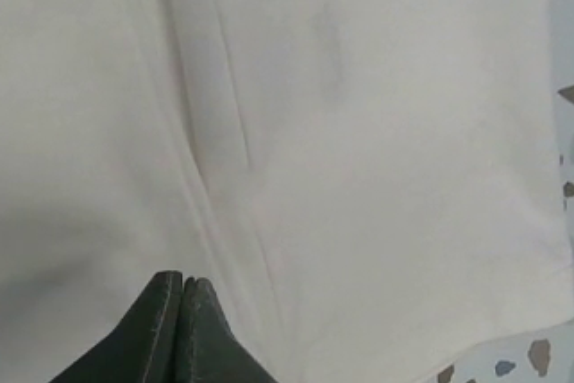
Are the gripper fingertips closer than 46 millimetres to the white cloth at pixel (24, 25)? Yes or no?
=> No
